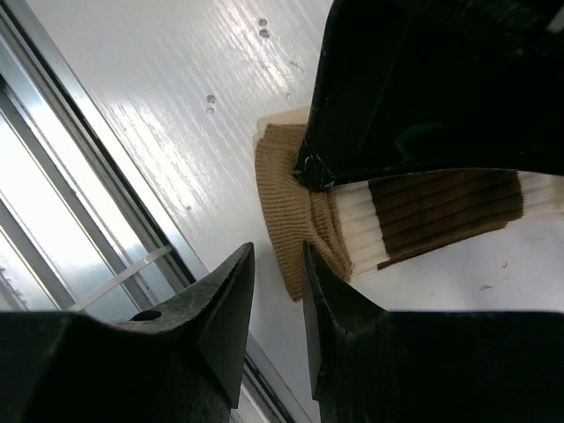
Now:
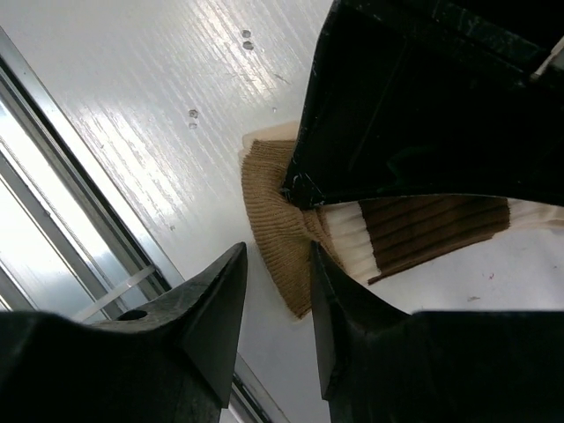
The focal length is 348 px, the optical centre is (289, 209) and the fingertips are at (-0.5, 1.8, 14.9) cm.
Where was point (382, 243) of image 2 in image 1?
[391, 228]
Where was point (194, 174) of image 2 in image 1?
[210, 157]
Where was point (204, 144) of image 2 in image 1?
[221, 128]
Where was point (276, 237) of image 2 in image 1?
[284, 221]
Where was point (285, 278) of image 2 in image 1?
[292, 265]
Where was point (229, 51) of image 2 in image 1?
[246, 39]
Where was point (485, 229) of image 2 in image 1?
[497, 217]
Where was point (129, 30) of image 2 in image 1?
[152, 19]
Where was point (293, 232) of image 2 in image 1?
[300, 217]
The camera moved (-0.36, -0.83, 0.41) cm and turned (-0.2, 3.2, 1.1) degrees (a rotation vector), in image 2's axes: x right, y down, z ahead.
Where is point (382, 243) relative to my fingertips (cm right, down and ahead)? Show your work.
Match in image 1: (391, 228)
Lens distortion: small
Corrected for the turn = (391, 228) rotated by (0.2, -3.2, -1.1) degrees = (371, 225)
Shift in y = 225 - 243 = -18 px
Pixels from centre = 225 - 209 = 16 px
Depth = (focal length * move down - pixels from centre * move ahead) / shift = (348 * (-0.83) - 16 * 0.41) / (-18) = (-288.84 - 6.56) / (-18) = -295.4 / (-18) = 16.4 cm
Right of the camera = (x - centre x) * depth / focal length = (382 - 289) * 16.4 / 348 = 4.4 cm
Down from the camera = (y - centre y) * depth / focal length = (243 - 209) * 16.4 / 348 = 1.6 cm
From the fingertips = (right, down, depth) - fingertips = (4.4, 1.6, 16.4) - (-0.5, 1.8, 14.9) = (4.9, -0.2, 1.5) cm
Would the fingertips close on that exact spot? maybe
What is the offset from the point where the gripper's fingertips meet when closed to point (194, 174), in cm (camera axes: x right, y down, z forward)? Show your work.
Match in image 1: (210, 157)
Lens distortion: small
Corrected for the turn = (210, 157) rotated by (0.2, -3.2, -1.1) degrees = (188, 157)
Shift in y = 157 - 174 = -17 px
Pixels from centre = 157 - 209 = -52 px
Depth = (focal length * move down - pixels from centre * move ahead) / shift = (348 * (-0.83) - (-52) * 0.41) / (-17) = (-288.84 - (-21.32)) / (-17) = -267.52 / (-17) = 15.7 cm
Right of the camera = (x - centre x) * depth / focal length = (194 - 289) * 15.7 / 348 = -4.3 cm
Down from the camera = (y - centre y) * depth / focal length = (174 - 209) * 15.7 / 348 = -1.6 cm
From the fingertips = (right, down, depth) - fingertips = (-4.3, -1.6, 15.7) - (-0.5, 1.8, 14.9) = (-3.8, -3.4, 0.8) cm
Would the fingertips close on that exact spot? no
